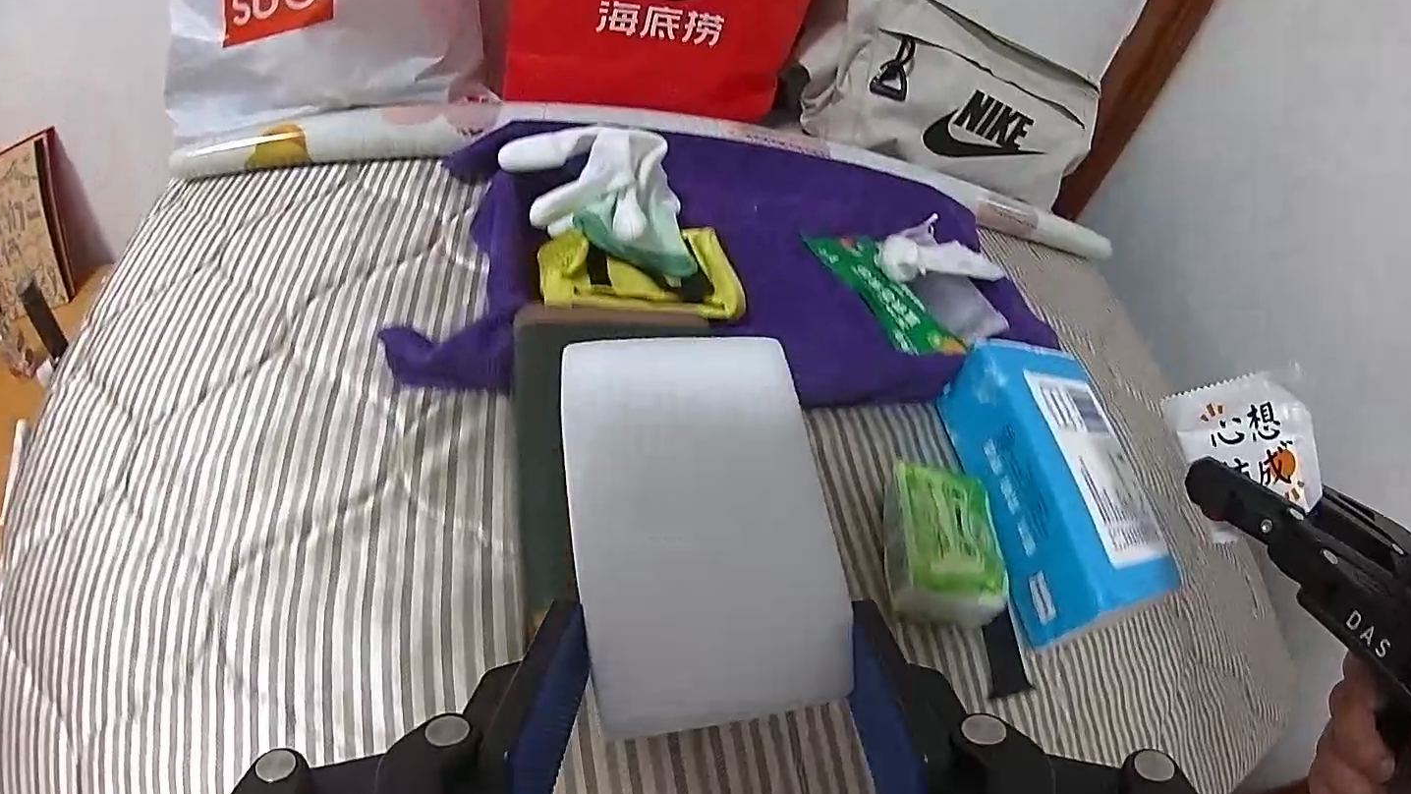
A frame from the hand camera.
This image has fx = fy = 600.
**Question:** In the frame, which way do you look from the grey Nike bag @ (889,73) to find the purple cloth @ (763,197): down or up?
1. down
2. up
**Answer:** 1. down

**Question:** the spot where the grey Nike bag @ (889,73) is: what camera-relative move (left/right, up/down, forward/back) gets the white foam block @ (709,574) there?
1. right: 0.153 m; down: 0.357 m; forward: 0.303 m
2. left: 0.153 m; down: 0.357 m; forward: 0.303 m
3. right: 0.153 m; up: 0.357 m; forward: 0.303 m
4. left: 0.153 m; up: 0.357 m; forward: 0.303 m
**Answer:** 3. right: 0.153 m; up: 0.357 m; forward: 0.303 m

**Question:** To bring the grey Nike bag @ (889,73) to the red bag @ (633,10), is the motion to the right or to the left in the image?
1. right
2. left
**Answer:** 2. left

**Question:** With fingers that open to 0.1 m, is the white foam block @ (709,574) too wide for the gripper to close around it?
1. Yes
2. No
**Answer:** 2. No

